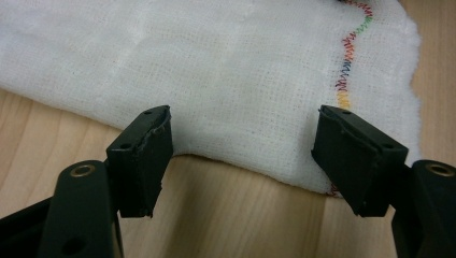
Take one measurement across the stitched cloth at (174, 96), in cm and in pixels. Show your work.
Physical size ≈ 19.3 cm
Edges: (26, 96), (414, 96)
Size in pixels = 414 - 26 = 388 px
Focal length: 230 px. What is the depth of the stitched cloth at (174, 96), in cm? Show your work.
Depth = focal length * physical size / size in pixels = 230 * 19.3 / 388 = 11.4 cm
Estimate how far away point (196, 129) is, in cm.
11.0
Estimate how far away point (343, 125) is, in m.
0.077
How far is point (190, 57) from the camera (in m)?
0.120
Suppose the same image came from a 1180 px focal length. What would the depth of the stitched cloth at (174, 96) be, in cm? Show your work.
Depth = focal length * physical size / size in pixels = 1180 * 19.3 / 388 = 58.7 cm
